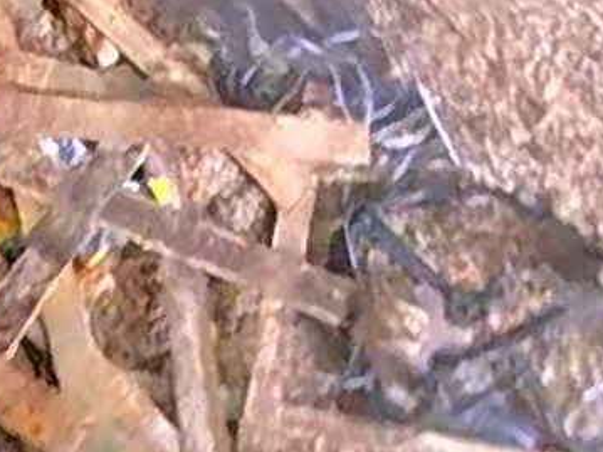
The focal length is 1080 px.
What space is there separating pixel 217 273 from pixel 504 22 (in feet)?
1.07

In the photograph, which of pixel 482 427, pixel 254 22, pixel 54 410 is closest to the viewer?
pixel 54 410

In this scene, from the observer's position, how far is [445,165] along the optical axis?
2.706 ft

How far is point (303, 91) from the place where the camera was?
0.80 metres

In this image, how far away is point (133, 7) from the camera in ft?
2.64

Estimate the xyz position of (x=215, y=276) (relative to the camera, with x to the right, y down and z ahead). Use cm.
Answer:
(-5.9, 3.4, 73.9)

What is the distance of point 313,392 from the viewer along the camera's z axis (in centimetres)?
74.3

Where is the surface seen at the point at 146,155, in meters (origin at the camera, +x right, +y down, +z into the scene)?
(-0.109, -0.050, 0.750)

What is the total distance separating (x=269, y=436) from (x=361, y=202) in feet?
0.66

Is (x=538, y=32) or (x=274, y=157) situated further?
(x=538, y=32)

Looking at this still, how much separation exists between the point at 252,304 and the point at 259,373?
0.156 feet

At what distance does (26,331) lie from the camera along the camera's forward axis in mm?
680

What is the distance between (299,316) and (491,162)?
201mm

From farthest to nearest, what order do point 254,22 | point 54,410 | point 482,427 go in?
point 254,22 > point 482,427 > point 54,410

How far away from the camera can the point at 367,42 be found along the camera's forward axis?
84.8 cm

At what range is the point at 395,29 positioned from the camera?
0.86m

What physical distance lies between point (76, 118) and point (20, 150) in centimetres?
4.8

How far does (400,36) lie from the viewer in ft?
2.81

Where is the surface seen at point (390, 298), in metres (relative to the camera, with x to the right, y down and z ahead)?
(0.060, 0.049, 0.759)

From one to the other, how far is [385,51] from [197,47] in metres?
0.15

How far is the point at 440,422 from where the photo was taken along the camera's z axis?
2.424ft

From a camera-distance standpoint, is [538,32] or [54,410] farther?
[538,32]
